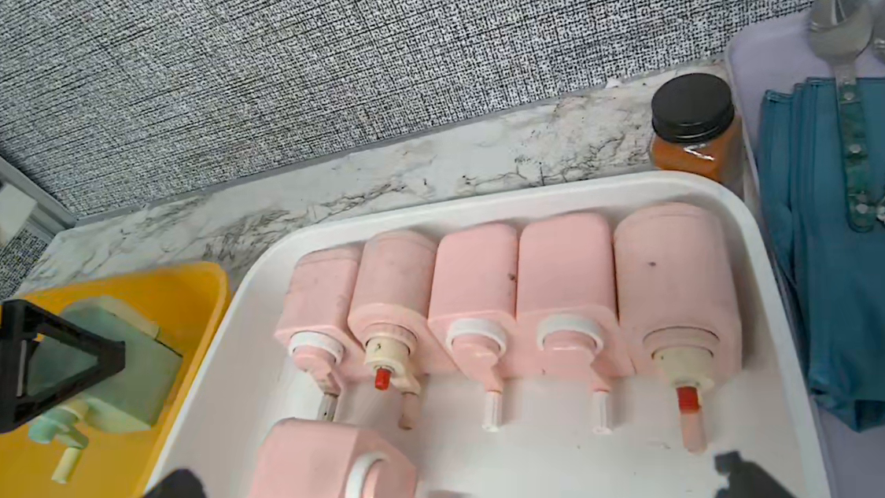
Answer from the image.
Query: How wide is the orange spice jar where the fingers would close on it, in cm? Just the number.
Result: 4.8
